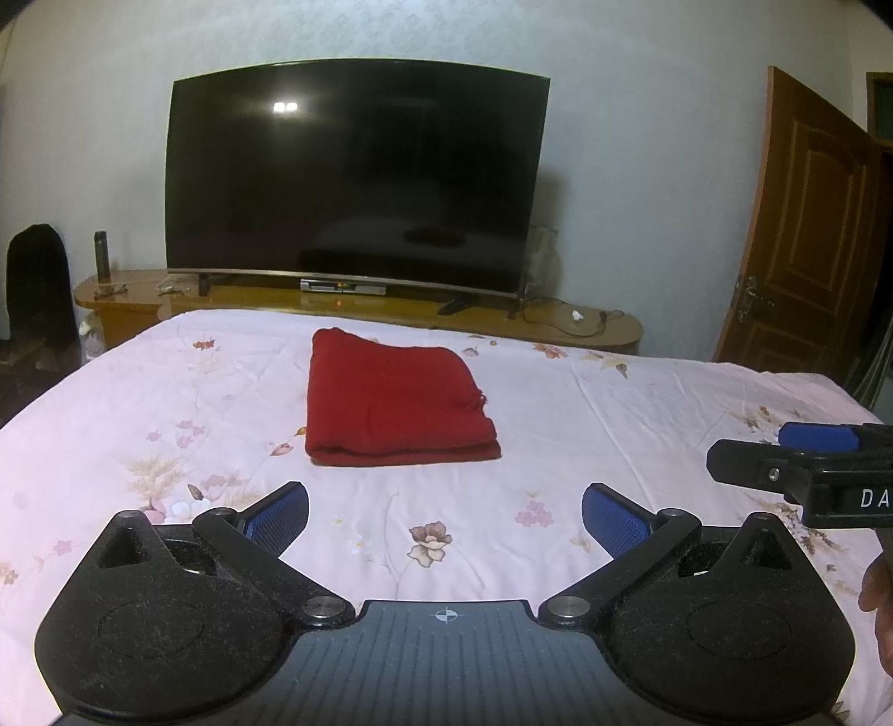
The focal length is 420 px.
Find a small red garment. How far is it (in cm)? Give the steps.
Location: (379, 404)
Opposite edges: (307, 395), (484, 403)
Apparent span = √((484 - 307)² + (403 - 395)²) = 177 px
Physical span ≈ 21.3 cm
Distance from the camera = focal length × physical span / apparent span = 420 × 21.3 / 177 = 50.5 cm
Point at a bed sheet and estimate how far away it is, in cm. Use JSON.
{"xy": [187, 419], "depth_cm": 43.7}
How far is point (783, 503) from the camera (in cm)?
43.4
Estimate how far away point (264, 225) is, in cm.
113.3
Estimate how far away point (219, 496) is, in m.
0.347
